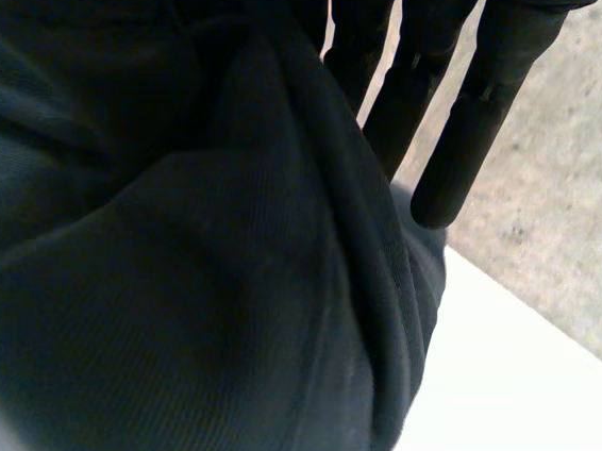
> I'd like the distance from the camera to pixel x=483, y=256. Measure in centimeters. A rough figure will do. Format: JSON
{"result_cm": 60}
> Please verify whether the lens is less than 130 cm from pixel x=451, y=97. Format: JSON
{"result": true}
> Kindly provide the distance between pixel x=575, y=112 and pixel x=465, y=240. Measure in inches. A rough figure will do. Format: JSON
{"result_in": 9}
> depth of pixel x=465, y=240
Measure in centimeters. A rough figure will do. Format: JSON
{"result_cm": 61}
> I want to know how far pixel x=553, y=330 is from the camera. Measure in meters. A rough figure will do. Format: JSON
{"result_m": 0.54}
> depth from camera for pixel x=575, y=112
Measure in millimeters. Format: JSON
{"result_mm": 540}
